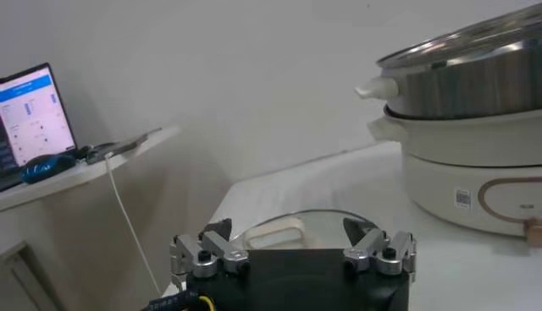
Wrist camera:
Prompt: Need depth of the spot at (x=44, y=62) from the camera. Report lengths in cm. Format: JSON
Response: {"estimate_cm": 70.2}

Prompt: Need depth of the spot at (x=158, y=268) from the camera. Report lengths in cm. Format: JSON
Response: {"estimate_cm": 95.2}

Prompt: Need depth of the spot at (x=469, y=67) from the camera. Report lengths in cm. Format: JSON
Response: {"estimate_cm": 25.5}

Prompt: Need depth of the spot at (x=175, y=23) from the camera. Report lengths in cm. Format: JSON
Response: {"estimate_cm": 69.3}

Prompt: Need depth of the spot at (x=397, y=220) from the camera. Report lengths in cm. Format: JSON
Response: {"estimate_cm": 40.4}

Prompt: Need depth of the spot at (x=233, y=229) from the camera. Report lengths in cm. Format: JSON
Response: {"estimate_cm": 54.1}

